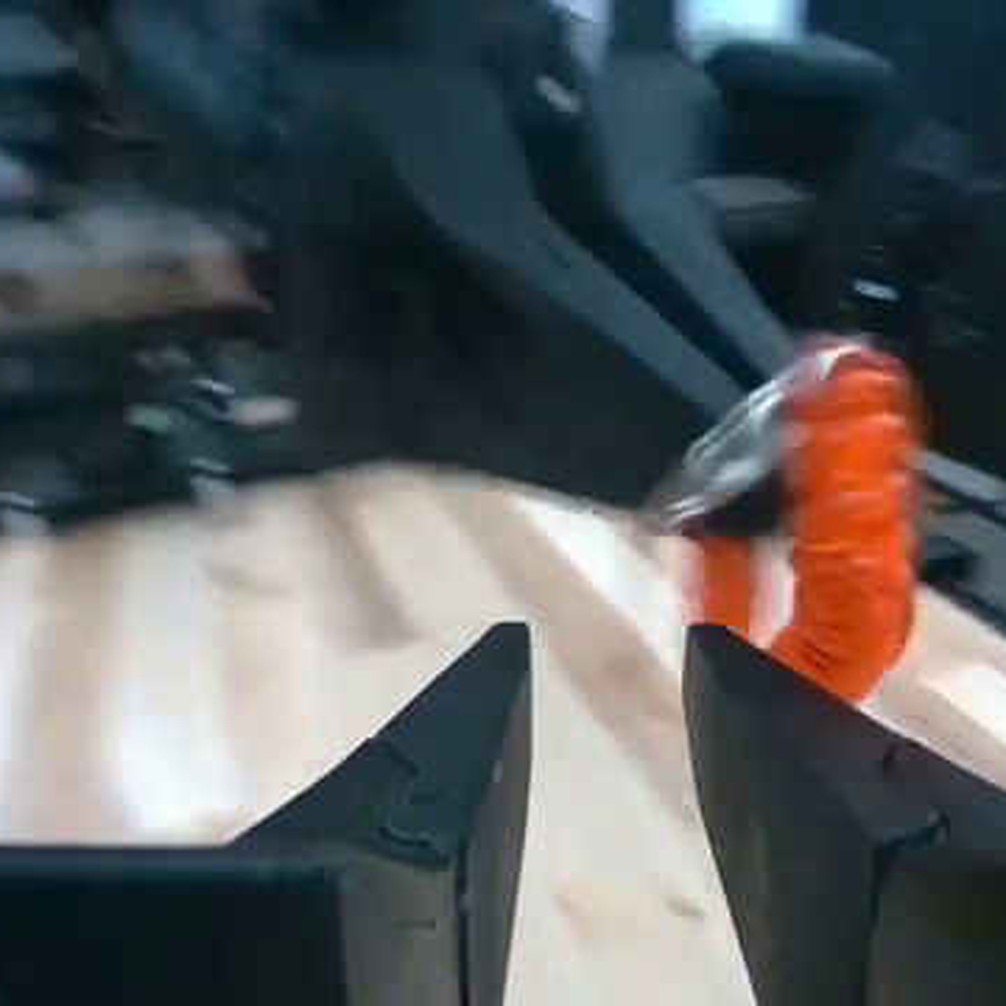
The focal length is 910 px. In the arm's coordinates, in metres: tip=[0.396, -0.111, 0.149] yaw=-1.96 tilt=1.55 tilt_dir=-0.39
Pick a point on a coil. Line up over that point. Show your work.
Coil: pixel (836, 532)
Spot straight below the gripper: below the image
Error right in the image ≈ 0.025 m
Error up in the image ≈ -0.007 m, after correcting for the viewing angle (in raw pixels, the point is above the landing spot)
Image right, in the arm's axes = (cos(yaw), sin(yaw)) = (cos(-1.96), sin(-1.96)) = (-0.379, -0.925)
Image up, in the arm's axes = (-sin(yaw), cos(yaw)) = (0.925, -0.379)
Move = error right × image right + error up × image up = 0.025 × (-0.379, -0.925) + (-0.007) × (0.925, -0.379) = (-0.016, -0.020) m
Goal = tip + move = (0.396, -0.111) + (-0.016, -0.020) = (0.380, -0.131) m
Length of the move = √((-0.016)² + (-0.020)²) = 0.026 m
Lined up before moving (within 0.02 m)? 0.026 ≥ 0.02, so no
